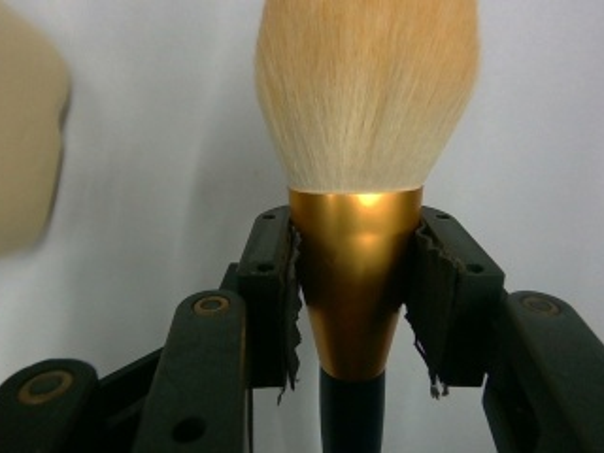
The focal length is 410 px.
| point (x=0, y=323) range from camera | 0.154 m |
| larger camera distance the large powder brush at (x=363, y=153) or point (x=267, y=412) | Point (x=267, y=412) |
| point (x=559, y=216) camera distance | 0.152 m |
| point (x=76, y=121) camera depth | 0.150 m |
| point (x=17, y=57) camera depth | 0.117 m |
